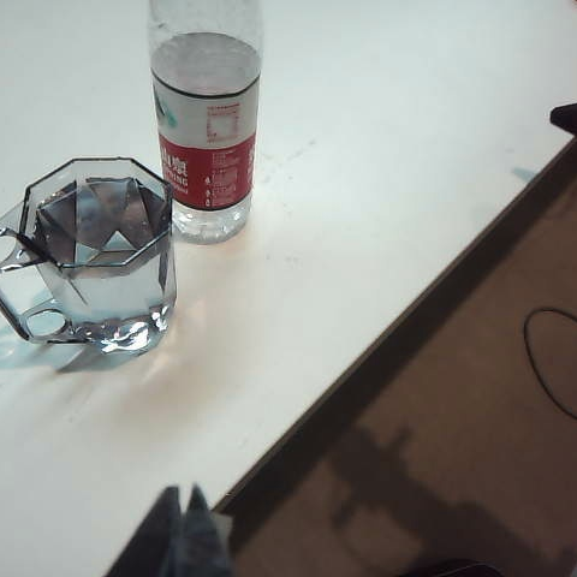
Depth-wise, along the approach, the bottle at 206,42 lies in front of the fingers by 24.8 cm.
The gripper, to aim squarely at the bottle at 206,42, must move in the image up.
